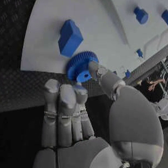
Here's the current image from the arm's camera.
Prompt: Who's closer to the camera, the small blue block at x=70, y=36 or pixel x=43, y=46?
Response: the small blue block at x=70, y=36

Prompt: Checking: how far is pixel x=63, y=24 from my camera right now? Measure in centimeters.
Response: approx. 7.1 centimeters

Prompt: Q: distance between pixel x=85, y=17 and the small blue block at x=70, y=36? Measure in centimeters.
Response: approx. 3.3 centimeters

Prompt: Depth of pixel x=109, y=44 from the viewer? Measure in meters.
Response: approx. 0.122 meters

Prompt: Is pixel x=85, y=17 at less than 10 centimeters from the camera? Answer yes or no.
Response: yes

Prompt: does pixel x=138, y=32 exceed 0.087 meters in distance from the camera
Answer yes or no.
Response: yes

